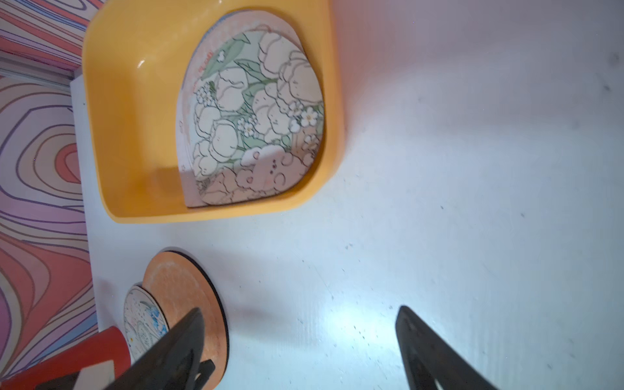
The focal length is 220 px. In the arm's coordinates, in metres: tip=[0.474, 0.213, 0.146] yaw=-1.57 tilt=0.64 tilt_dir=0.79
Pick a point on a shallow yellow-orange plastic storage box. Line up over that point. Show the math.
Shallow yellow-orange plastic storage box: at (150, 33)
Spot straight below the gripper: (368, 247)
Error right in the image ≈ -0.290 m
Error up in the image ≈ 0.250 m
Image right, in the arm's axes = (cos(yaw), sin(yaw)) = (cos(-1.57), sin(-1.57)) = (0.001, -1.000)
Image up, in the arm's axes = (-sin(yaw), cos(yaw)) = (1.000, 0.001)
Move = error right · image right + error up · image up = -0.290 · (0.001, -1.000) + 0.250 · (1.000, 0.001) = (0.250, 0.290) m
Goal = tip + move = (0.474, 0.213) + (0.250, 0.290) = (0.724, 0.503) m
Length of the move = √(0.250² + 0.290²) = 0.383 m
Lined up before the move (within 0.02 m)? 0.383 ≥ 0.02, so no
